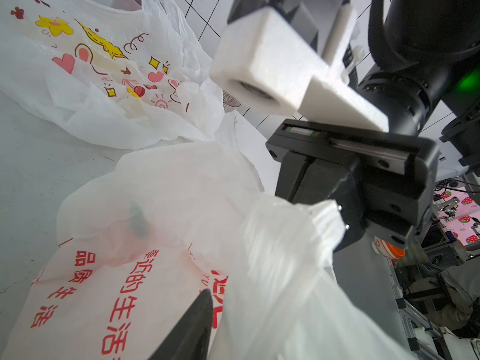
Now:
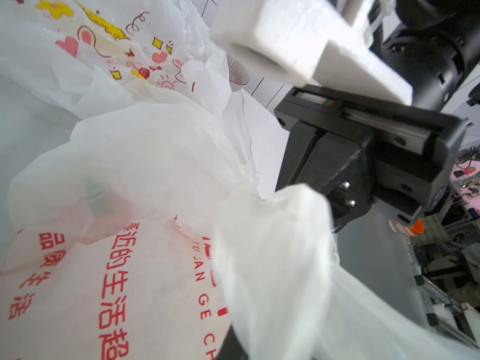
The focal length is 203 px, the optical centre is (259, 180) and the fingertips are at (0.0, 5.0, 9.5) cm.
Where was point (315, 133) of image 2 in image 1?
[305, 160]
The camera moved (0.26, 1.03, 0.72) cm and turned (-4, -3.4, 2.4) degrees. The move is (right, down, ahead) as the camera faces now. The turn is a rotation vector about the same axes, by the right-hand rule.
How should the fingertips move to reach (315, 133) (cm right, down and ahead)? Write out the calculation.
Same point in image 1: (305, 160)
Lens distortion: small, but non-square pixels can throw off triangulation
Depth ≈ 12.0 cm
Right of the camera ≈ 3.3 cm
Down from the camera ≈ -2.6 cm
From the fingertips = (right, down, depth) - fingertips = (3.3, -2.6, 12.0) - (0.0, 5.0, 9.5) = (3.3, -7.6, 2.5) cm
Would the fingertips close on that exact spot? no
